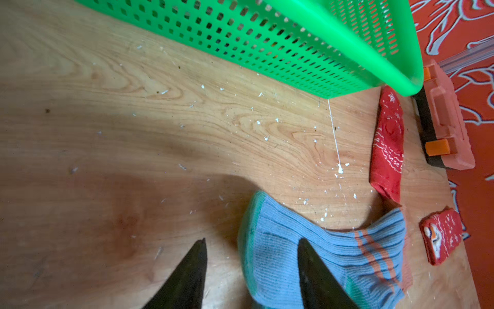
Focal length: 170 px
side-to-side offset of the green basket seen at x=285, y=36 from fingertips
1. right by 0.026 meters 2. left by 0.026 meters
1
Relative to my fingertips, how far to the side is the sock seen at x=361, y=255?
1. right by 0.136 meters 2. left by 0.136 meters
1
What forward distance along the gripper's pointing direction separates the fingertips from the sock seen at x=361, y=255?
1. 0.162 meters 2. 0.108 meters 3. 0.072 meters
3
